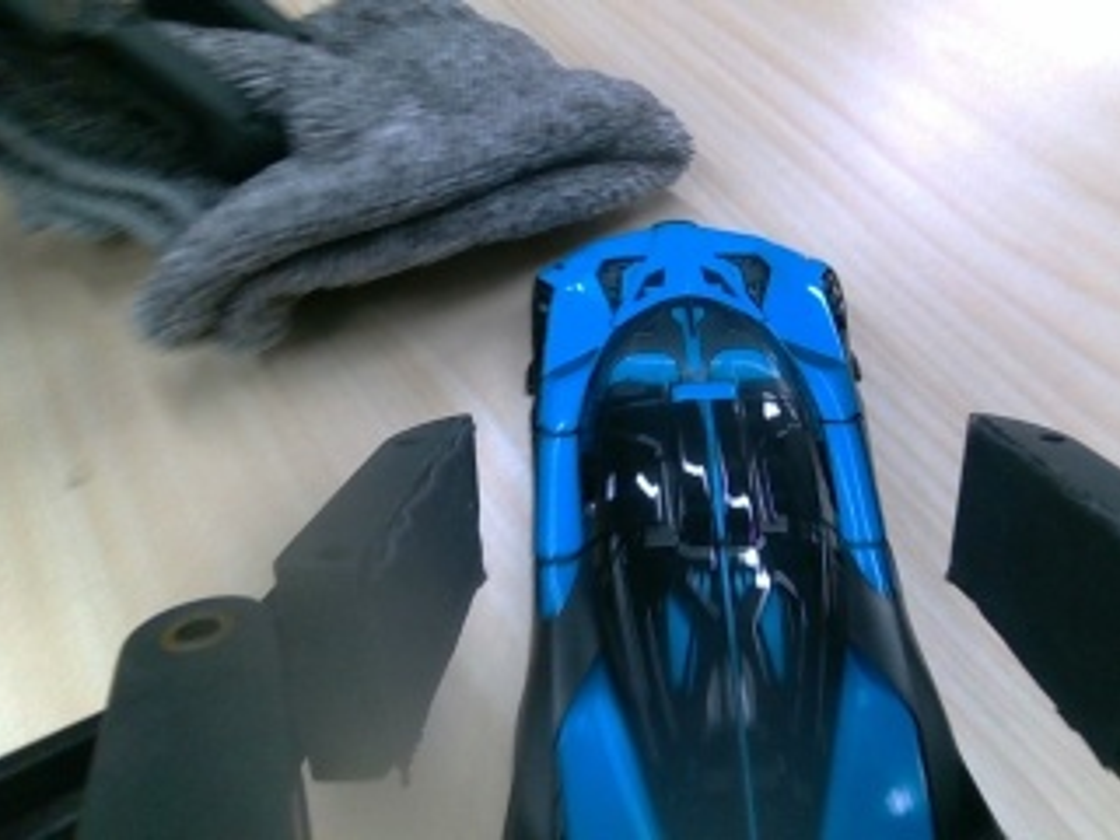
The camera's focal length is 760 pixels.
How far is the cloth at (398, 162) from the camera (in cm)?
18.1
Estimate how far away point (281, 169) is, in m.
0.163
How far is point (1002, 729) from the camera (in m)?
0.138
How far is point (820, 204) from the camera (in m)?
0.210
